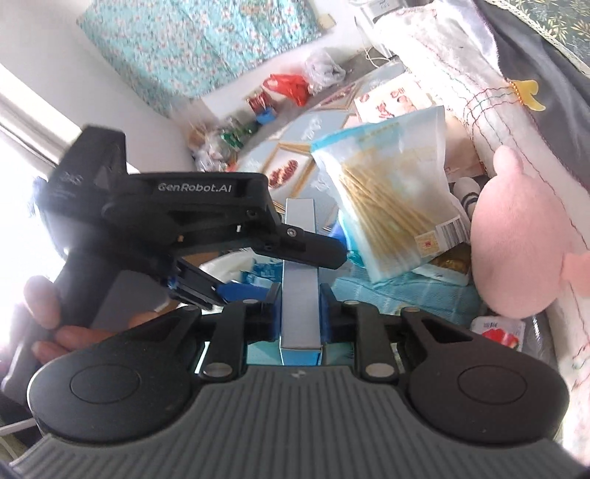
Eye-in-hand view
(1) How far away does the bed located at (461, 66) sit from the point where this was shot?
Solution: The depth of the bed located at (461, 66) is 0.203 meters.
(2) What is the true 3D distance from point (441, 181) to the bed located at (461, 66)?
Solution: The Euclidean distance from point (441, 181) to the bed located at (461, 66) measures 0.142 meters.
(3) Depth estimate for point (242, 195), please.
Solution: The estimated depth of point (242, 195) from the camera is 0.106 meters.
(4) Which is the more faraway one, point (304, 26) or point (441, 181)?
Solution: Depth comparison of point (304, 26) and point (441, 181): the farther is point (304, 26).
(5) Distance of point (353, 319) from the lens?
Solution: Point (353, 319) is at a depth of 0.091 meters.
(6) What depth does the camera see point (135, 111) at?
Solution: The camera sees point (135, 111) at a depth of 1.497 meters.
(7) From the camera, how far is point (119, 67)?
Solution: The range from the camera to point (119, 67) is 1.365 meters.
(8) How far is point (345, 44) from where the picture was taken?
Solution: Point (345, 44) sits 1.371 meters from the camera.
